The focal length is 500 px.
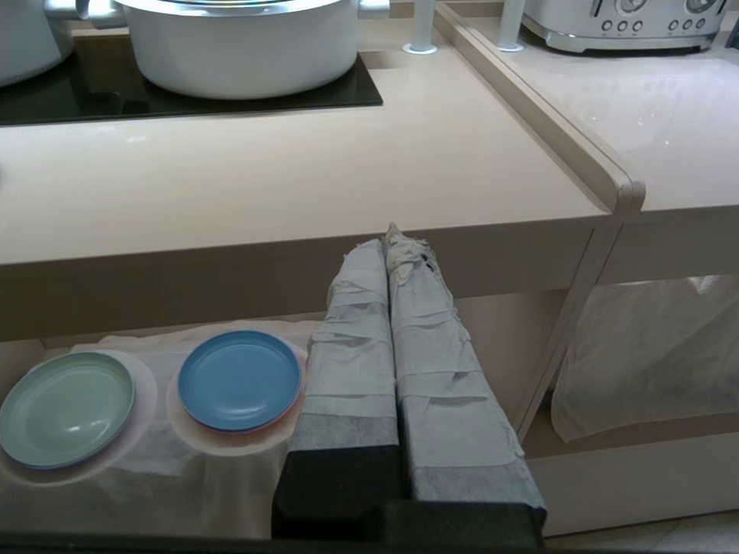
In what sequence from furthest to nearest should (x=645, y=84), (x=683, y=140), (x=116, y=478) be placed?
(x=645, y=84) → (x=116, y=478) → (x=683, y=140)

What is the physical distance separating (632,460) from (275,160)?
2.640ft

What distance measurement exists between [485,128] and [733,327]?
57.1 cm

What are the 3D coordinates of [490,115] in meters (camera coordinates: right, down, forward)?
(0.152, -0.203, 0.633)

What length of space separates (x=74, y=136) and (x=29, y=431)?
1.504ft

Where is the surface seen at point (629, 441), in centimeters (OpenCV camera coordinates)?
(44.0, 27.9, 85.8)

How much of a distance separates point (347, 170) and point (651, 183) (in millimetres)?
314

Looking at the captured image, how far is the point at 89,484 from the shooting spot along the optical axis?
67.7 centimetres

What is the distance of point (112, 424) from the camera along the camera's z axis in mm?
732

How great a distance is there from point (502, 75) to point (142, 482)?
76.7 cm

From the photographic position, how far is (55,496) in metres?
0.669

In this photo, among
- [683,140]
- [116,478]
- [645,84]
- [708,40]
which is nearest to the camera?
[683,140]

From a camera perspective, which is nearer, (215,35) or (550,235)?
(550,235)

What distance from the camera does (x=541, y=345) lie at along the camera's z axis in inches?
24.83

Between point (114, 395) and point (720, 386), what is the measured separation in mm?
1038

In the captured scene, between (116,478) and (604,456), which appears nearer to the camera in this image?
(116,478)

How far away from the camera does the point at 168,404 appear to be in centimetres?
76.7

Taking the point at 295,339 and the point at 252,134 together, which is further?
the point at 295,339

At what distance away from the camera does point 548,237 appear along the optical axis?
48.1 centimetres

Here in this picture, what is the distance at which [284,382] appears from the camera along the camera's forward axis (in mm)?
804

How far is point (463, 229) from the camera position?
453mm

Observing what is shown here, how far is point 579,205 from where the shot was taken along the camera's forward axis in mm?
484

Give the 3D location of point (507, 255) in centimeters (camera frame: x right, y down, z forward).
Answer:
(13.3, -2.0, 48.8)
